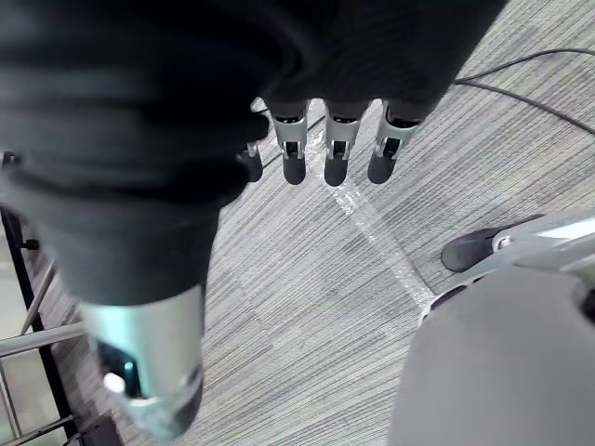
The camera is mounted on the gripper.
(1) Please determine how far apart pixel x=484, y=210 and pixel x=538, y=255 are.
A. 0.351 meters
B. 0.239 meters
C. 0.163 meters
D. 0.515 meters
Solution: A. 0.351 meters
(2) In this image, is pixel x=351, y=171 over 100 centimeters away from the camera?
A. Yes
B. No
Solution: B. No
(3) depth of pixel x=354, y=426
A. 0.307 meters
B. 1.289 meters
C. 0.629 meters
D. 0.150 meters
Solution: C. 0.629 meters
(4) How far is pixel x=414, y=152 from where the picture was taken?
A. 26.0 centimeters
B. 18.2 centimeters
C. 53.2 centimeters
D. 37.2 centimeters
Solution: C. 53.2 centimeters
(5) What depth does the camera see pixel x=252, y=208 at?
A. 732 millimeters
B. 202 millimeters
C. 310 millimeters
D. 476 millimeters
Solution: A. 732 millimeters
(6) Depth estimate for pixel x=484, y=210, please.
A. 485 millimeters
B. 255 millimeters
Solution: A. 485 millimeters
